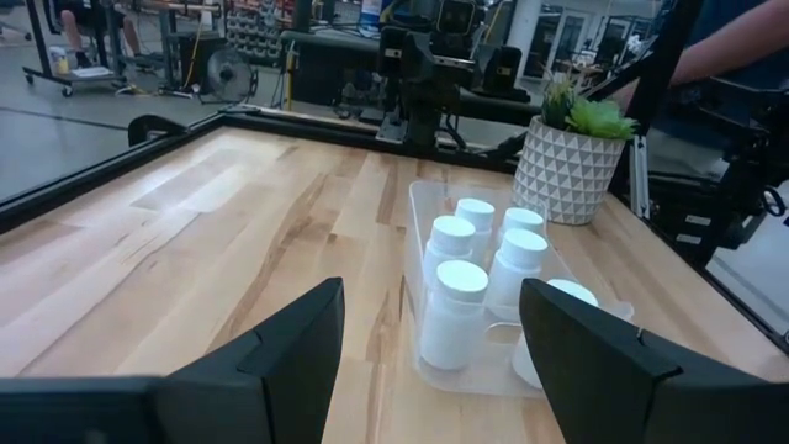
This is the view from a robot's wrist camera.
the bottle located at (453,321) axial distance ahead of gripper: 0.129 m
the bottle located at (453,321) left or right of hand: right
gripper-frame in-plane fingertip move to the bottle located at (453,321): right 0.026 m, then down 0.093 m
